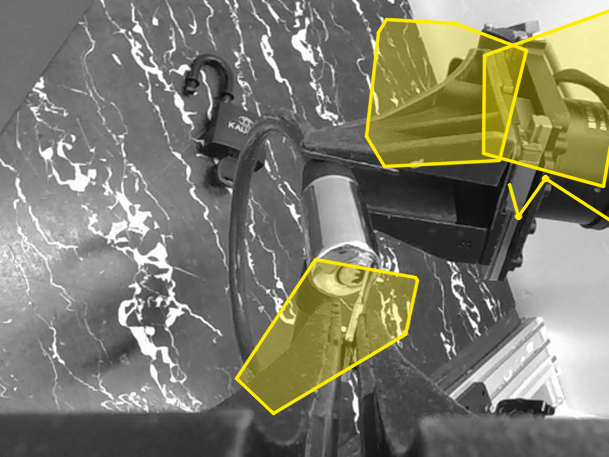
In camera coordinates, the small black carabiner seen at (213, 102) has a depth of 535 millimeters.
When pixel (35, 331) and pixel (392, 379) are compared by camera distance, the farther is pixel (35, 331).
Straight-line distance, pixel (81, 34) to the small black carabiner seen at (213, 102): 122 millimeters.
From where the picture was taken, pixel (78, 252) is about 429 millimeters away.
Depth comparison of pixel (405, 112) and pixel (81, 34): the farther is pixel (81, 34).
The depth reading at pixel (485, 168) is 203 millimeters.
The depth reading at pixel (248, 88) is 566 millimeters.
